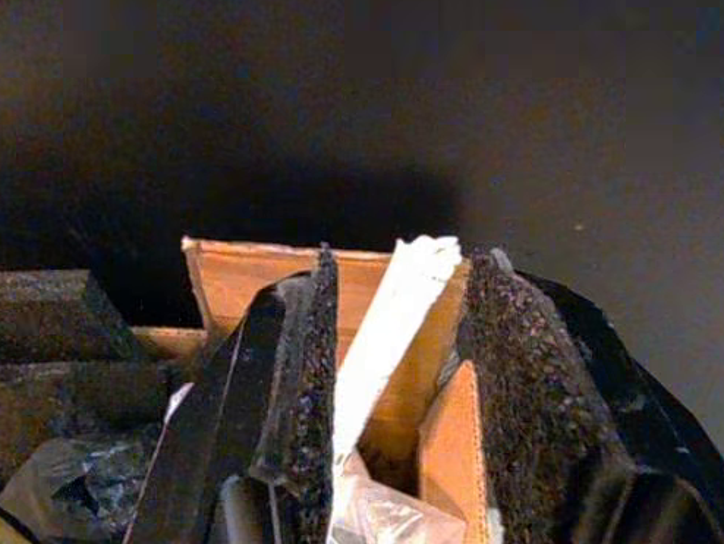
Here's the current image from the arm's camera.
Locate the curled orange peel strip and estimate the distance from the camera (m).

The camera can't see the curled orange peel strip from here.

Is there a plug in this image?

Nope.

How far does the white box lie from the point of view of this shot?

I'd need a view that shows the white box, and this one doesn't.

